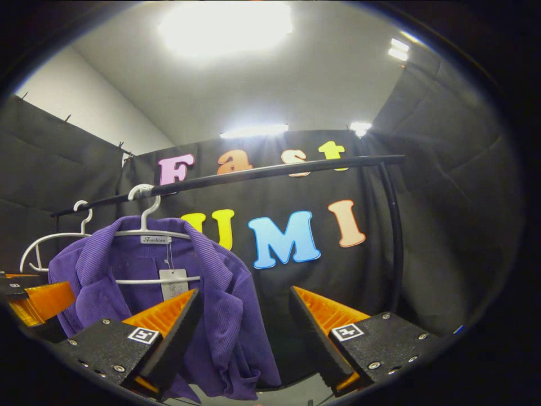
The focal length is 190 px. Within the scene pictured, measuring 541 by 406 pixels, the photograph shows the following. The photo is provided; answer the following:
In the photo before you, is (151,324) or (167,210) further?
(167,210)

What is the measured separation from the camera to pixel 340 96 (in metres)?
2.05

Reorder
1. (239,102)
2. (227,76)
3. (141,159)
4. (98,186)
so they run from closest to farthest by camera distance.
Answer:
(98,186), (141,159), (227,76), (239,102)

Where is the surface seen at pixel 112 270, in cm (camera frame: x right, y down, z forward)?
(-26.6, 13.5, 20.2)

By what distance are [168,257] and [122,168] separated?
131.7cm

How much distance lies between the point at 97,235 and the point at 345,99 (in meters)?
2.99

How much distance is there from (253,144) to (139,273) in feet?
3.84

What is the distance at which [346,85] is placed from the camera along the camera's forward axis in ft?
5.95

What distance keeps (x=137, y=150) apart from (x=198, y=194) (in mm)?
1317

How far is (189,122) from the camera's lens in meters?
2.25

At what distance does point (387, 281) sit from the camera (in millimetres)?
812

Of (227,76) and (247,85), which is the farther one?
(247,85)

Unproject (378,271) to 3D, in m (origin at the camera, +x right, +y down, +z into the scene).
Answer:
(0.655, 0.439, 0.857)

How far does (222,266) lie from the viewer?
30.4 centimetres

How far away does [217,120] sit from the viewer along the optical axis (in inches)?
93.64

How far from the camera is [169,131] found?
2323 millimetres

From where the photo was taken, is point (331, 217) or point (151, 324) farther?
point (331, 217)

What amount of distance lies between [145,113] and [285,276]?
2640 millimetres

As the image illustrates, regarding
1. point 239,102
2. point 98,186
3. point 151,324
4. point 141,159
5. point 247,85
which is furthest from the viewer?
point 239,102

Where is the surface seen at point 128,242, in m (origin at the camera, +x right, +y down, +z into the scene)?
(-0.246, 0.080, 0.240)

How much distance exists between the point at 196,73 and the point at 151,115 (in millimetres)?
986

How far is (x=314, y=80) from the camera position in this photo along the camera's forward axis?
5.700ft

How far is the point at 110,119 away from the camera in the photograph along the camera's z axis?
1.05 metres
